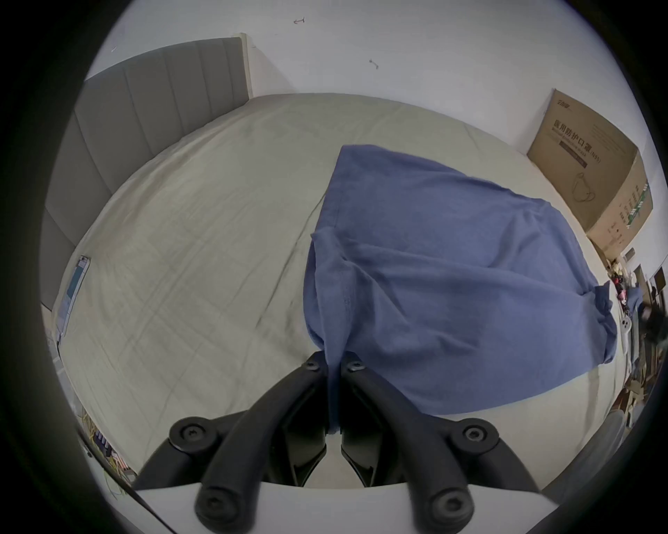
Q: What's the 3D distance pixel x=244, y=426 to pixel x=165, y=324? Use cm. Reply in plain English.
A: The distance of pixel x=244, y=426 from pixel x=165, y=324 is about 15.5 cm.
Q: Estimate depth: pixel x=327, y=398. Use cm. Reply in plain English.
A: Along the camera's viewing axis, pixel x=327, y=398 is 8.2 cm out.
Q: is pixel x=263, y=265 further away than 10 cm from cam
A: yep
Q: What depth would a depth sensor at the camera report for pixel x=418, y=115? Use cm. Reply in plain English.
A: Along the camera's viewing axis, pixel x=418, y=115 is 52.2 cm out.
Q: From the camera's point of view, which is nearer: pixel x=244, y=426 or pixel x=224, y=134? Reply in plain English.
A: When pixel x=244, y=426 and pixel x=224, y=134 are compared by distance to the camera, the closer is pixel x=244, y=426.
